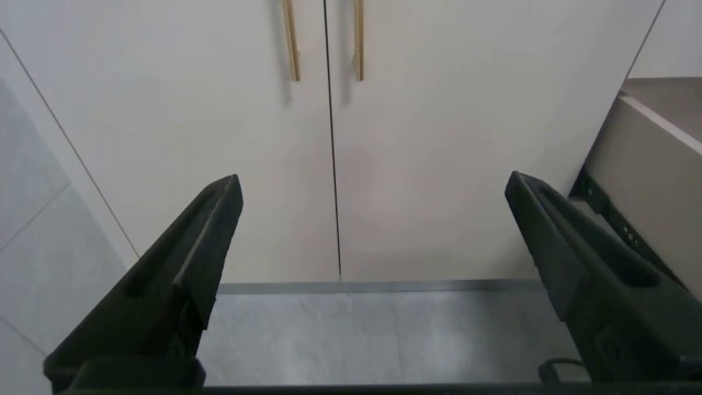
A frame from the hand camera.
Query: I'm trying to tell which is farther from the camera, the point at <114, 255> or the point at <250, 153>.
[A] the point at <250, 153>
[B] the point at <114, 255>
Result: [B] the point at <114, 255>
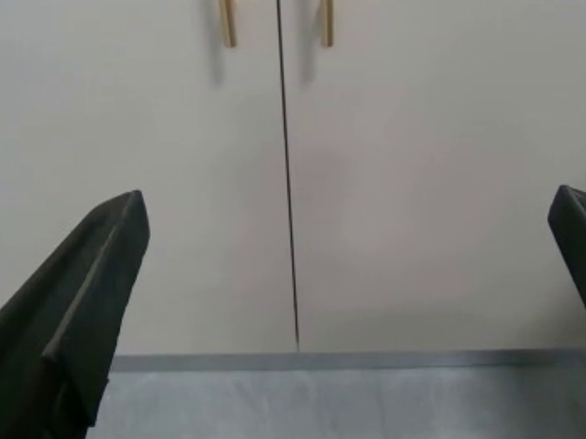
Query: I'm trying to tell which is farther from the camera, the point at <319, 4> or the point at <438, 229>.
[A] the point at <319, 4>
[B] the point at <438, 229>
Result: [B] the point at <438, 229>
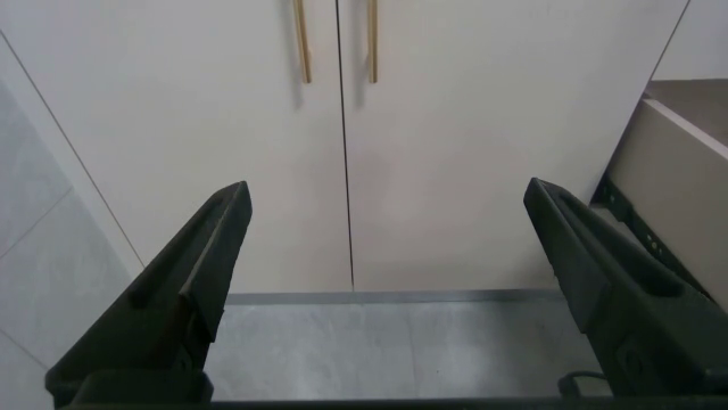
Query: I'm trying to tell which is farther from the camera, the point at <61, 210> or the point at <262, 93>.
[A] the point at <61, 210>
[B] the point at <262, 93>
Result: [A] the point at <61, 210>
